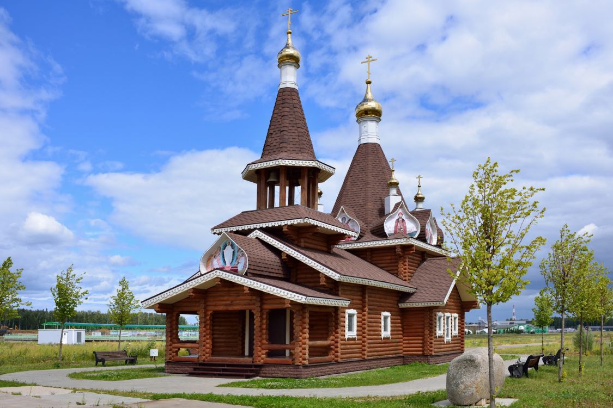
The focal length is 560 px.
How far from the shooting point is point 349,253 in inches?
1011

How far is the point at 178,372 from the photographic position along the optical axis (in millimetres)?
19141

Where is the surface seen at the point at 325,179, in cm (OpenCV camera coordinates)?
(82, -105, 2433)

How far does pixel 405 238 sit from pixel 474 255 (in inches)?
537

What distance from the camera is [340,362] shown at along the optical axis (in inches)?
775

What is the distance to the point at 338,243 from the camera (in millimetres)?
23469

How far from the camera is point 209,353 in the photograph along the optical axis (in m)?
18.8

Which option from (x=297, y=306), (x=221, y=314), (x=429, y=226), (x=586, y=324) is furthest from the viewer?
(x=586, y=324)

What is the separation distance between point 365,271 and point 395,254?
12.1ft

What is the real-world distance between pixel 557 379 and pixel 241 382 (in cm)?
930

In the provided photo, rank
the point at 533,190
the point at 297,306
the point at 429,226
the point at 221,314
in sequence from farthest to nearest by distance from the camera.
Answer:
the point at 429,226 → the point at 221,314 → the point at 297,306 → the point at 533,190

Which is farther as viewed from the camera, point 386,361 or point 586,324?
point 586,324

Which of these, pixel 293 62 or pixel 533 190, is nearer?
pixel 533 190

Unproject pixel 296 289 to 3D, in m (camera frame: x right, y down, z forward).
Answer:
(-0.32, 2.75, 18.14)

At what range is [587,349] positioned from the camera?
3300 cm

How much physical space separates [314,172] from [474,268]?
12.7 metres

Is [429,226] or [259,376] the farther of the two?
[429,226]

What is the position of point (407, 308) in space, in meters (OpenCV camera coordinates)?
(4.53, 4.67, 25.17)

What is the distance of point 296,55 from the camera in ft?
79.8

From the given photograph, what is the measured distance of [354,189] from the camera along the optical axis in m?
29.2

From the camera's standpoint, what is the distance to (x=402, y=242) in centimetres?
2469

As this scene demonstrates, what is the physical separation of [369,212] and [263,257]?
955 centimetres

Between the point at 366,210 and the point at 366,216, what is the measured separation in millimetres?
409
